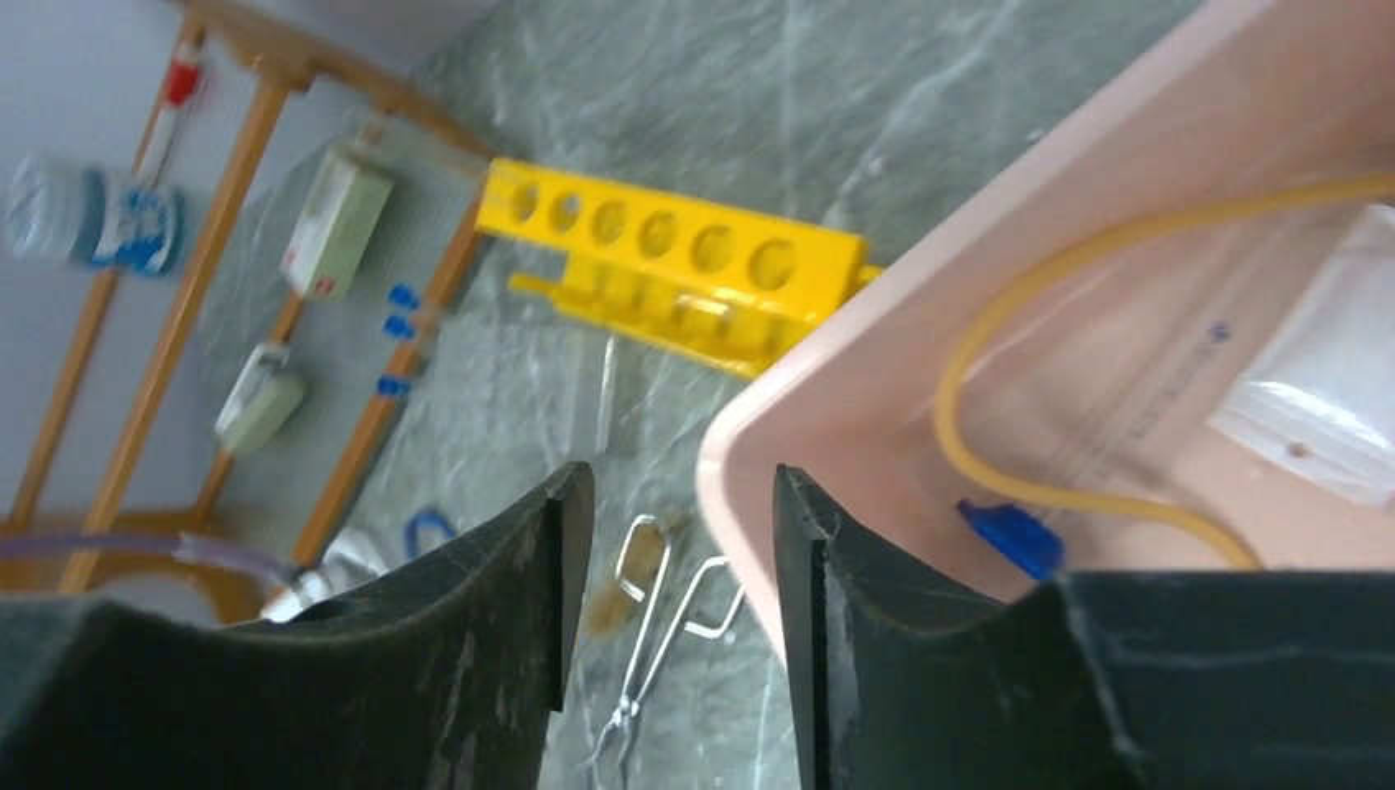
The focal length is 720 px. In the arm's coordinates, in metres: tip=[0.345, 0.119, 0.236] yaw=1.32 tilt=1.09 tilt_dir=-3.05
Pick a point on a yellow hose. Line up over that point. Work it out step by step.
Yellow hose: at (1007, 303)
Where the gripper would land: (948, 479)
Error right in the picture ≈ 0.043 m
Error up in the picture ≈ 0.059 m
Picture right, in the arm's axes = (cos(yaw), sin(yaw)) = (cos(1.32), sin(1.32)) = (0.248, 0.969)
Picture up, in the arm's axes = (-sin(yaw), cos(yaw)) = (-0.969, 0.248)
Move = error right * picture right + error up * picture up = 0.043 * (0.248, 0.969) + 0.059 * (-0.969, 0.248) = (-0.047, 0.056) m
Goal = tip + move = (0.345, 0.119) + (-0.047, 0.056) = (0.298, 0.175) m
Length of the move = sqrt((-0.047)^2 + 0.056^2) = 0.073 m
Already lined up (within 0.02 m)? 0.073 >= 0.02, so no
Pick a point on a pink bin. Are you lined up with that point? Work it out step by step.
Pink bin: at (856, 412)
Where the gripper would land: (948, 479)
Error right in the picture ≈ -0.018 m
Error up in the picture ≈ 0.026 m
Picture right, in the arm's axes = (cos(yaw), sin(yaw)) = (cos(1.32), sin(1.32)) = (0.248, 0.969)
Picture up, in the arm's axes = (-sin(yaw), cos(yaw)) = (-0.969, 0.248)
Move = error right * picture right + error up * picture up = -0.018 * (0.248, 0.969) + 0.026 * (-0.969, 0.248) = (-0.030, -0.011) m
Goal = tip + move = (0.345, 0.119) + (-0.030, -0.011) = (0.315, 0.108) m
Length of the move = sqrt((-0.030)^2 + (-0.011)^2) = 0.032 m
Lined up (within 0.02 m)? 0.032 >= 0.02, so no
